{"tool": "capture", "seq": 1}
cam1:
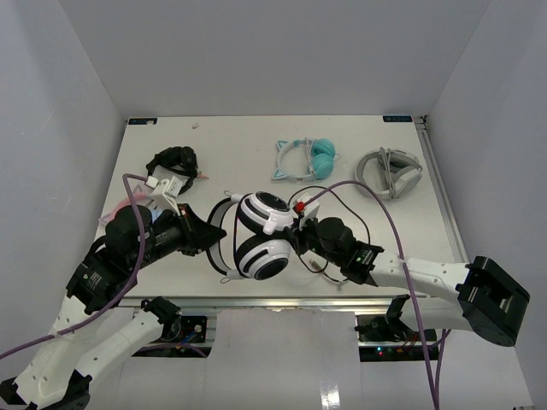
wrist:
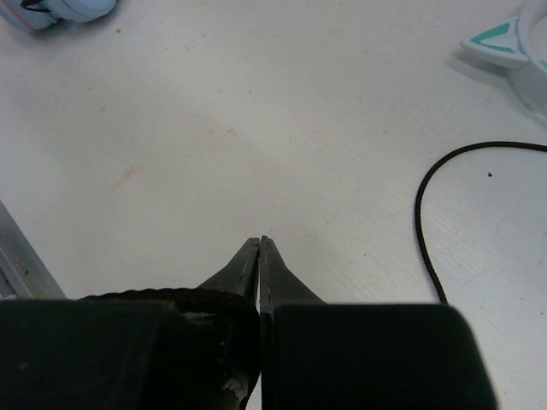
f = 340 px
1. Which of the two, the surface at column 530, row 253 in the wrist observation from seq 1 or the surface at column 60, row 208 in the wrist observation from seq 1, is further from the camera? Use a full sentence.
It's the surface at column 60, row 208 in the wrist observation from seq 1.
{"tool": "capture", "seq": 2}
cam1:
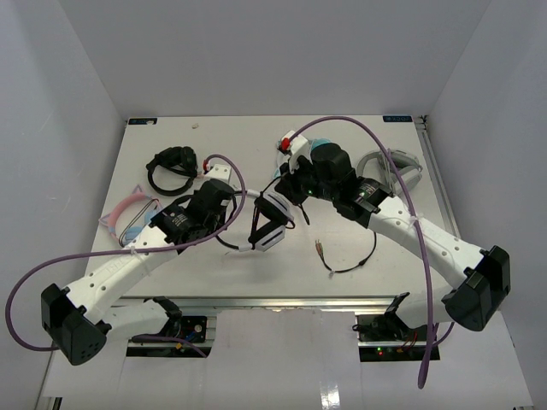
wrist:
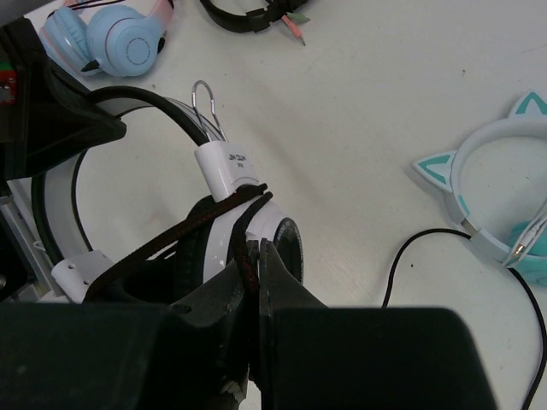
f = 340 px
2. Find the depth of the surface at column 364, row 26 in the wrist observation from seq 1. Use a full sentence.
The camera is 331 millimetres from the surface at column 364, row 26 in the wrist observation from seq 1.
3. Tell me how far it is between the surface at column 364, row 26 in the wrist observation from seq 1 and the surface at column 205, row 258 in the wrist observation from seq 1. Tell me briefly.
273 millimetres
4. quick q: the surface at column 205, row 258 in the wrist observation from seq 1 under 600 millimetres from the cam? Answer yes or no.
Yes.
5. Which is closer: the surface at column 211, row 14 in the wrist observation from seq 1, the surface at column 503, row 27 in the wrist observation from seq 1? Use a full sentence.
The surface at column 503, row 27 in the wrist observation from seq 1 is in front.
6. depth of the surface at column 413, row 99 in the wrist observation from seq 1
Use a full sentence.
The surface at column 413, row 99 in the wrist observation from seq 1 sits about 296 millimetres away.
